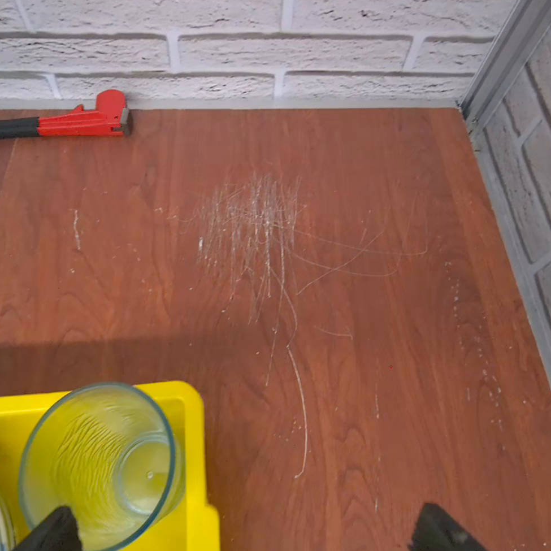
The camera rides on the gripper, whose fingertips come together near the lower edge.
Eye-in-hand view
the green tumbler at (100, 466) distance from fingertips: 23.9 cm
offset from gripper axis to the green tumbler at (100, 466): left by 10.9 cm / down by 14.8 cm
